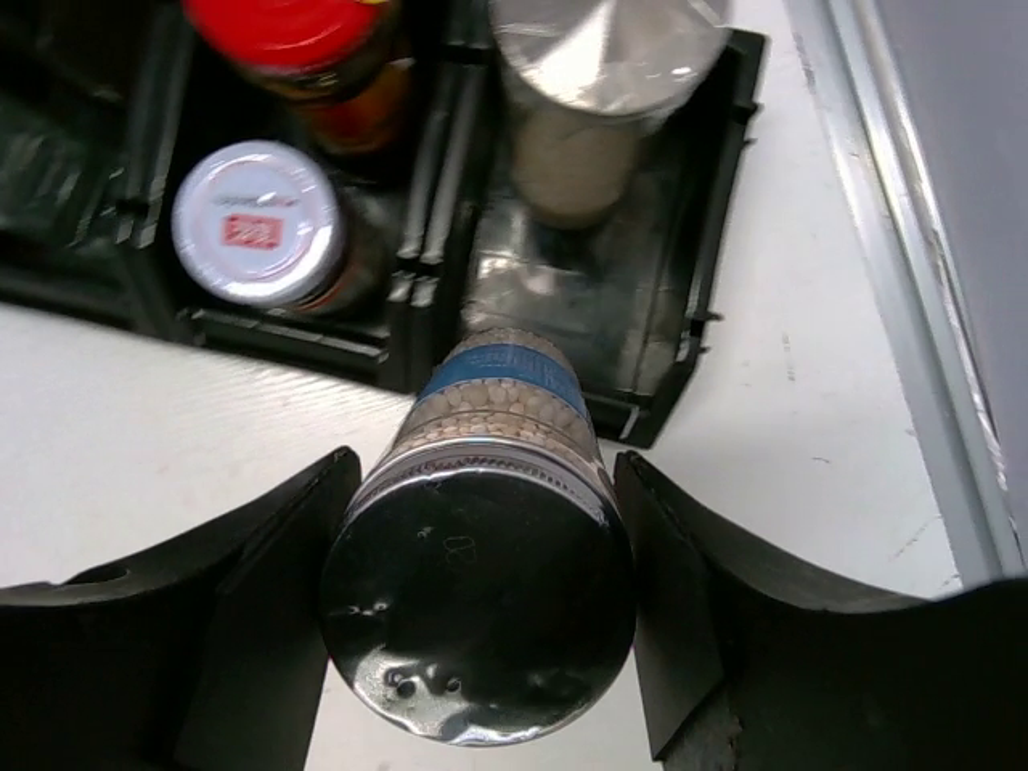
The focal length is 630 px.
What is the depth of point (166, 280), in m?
0.276
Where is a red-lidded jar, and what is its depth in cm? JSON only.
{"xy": [333, 57], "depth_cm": 20.2}
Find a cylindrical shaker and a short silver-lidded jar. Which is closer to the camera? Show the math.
Cylindrical shaker: at (479, 598), depth ≈ 9.9 cm
Short silver-lidded jar: at (265, 236), depth ≈ 23.8 cm
Comparison: 9.9 < 23.8
Closer to the camera: cylindrical shaker
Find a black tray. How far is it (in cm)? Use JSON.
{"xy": [619, 293], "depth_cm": 33.1}
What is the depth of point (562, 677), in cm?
10.1
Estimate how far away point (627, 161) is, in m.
0.240
